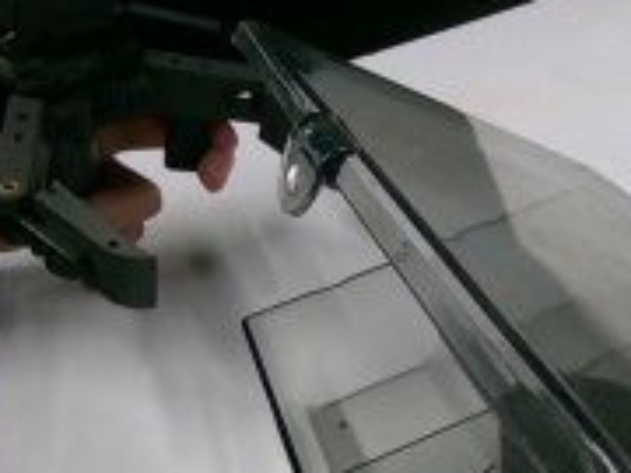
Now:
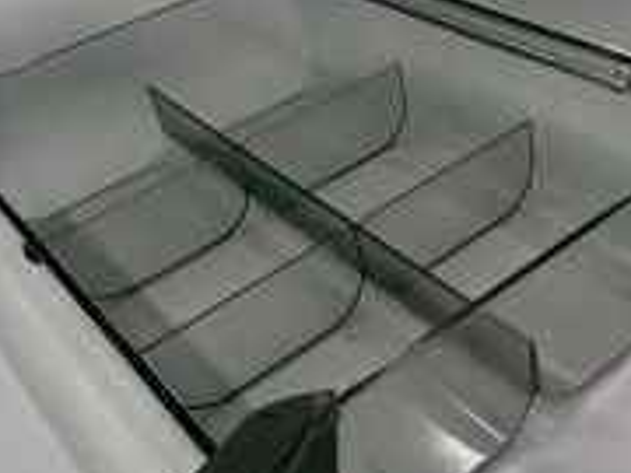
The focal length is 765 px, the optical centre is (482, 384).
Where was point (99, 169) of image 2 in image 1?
[379, 364]
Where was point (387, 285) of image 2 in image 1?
out of view
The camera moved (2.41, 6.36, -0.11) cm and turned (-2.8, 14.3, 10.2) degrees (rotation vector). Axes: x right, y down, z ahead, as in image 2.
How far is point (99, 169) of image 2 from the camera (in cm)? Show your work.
Same point in image 1: (379, 364)
Lens distortion: small
Without the rotation = (379, 364) rotated by (2.8, -14.3, -10.2) degrees = (168, 362)
Disparity in y = 362 − 169 = 193 px
Pixels from centre = 362 − 384 = -22 px
Depth = (focal length × move down − pixels from centre × move ahead) ÷ disparity = (765 × 6.36 − (-22) × (-0.11)) ÷ 193 = (4865.4 − 2.42) ÷ 193 = 4862.98 ÷ 193 = 25.2 cm
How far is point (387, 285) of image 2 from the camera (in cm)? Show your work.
Same point in image 1: out of view, so can't triangulate
Depth ≈ 18.8 cm
